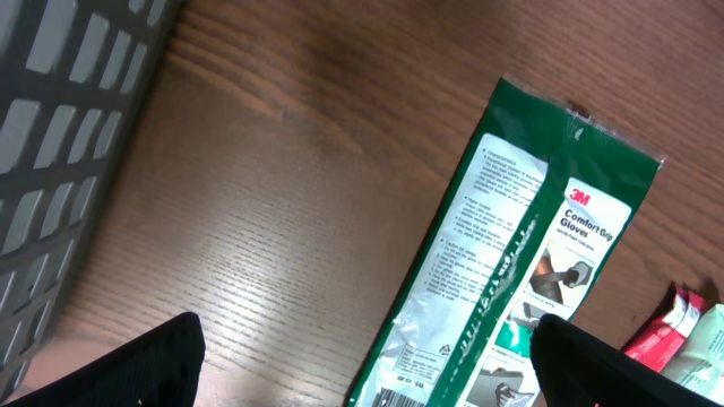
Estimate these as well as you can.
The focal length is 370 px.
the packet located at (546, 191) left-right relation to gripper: Right.
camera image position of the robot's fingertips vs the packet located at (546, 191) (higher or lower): Lower.
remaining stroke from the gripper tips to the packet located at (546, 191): 6.4 inches.
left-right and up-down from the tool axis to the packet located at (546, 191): Right 5.0 inches and down 1.3 inches.
